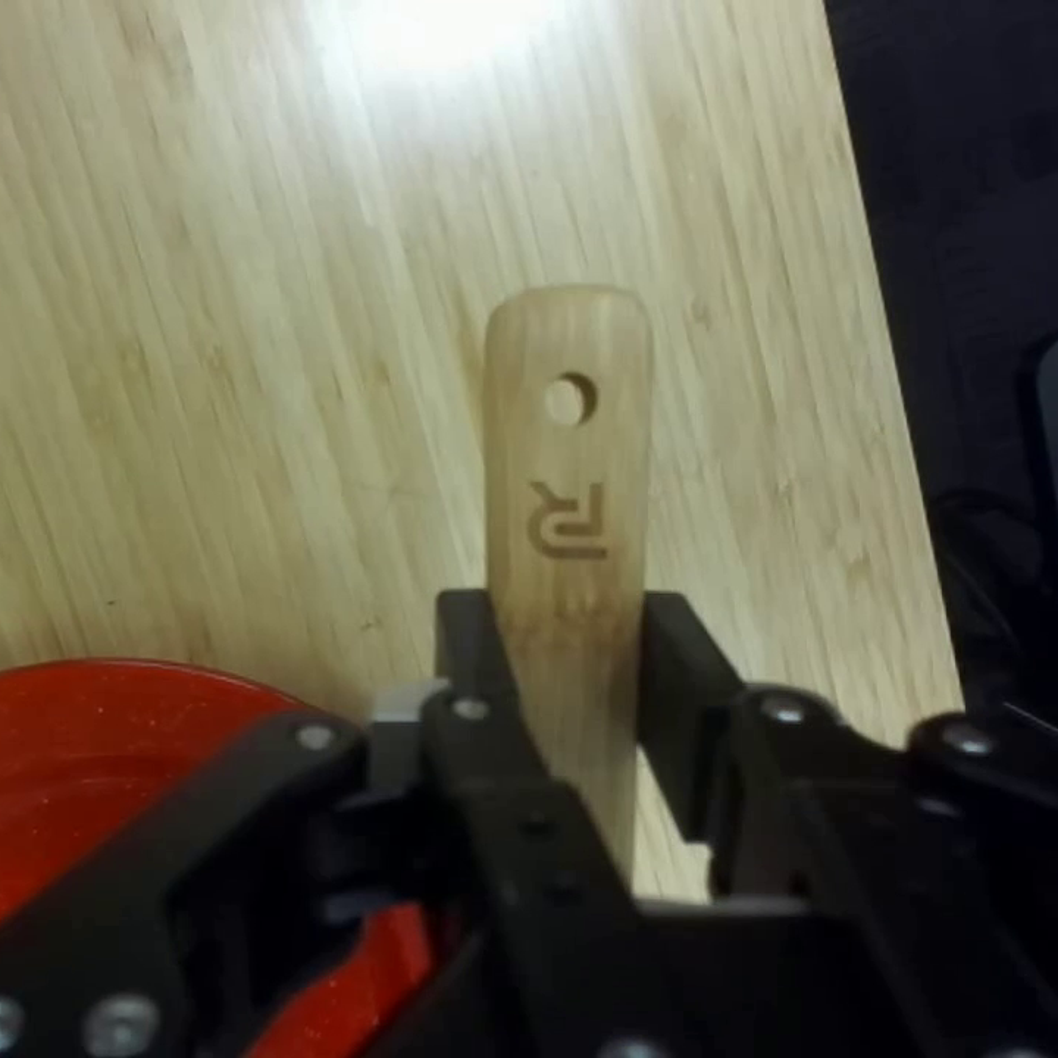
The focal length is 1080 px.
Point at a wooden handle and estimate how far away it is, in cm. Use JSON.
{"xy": [569, 456], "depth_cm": 15.8}
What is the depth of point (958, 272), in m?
1.20
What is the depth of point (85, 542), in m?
0.34
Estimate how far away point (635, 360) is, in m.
0.16
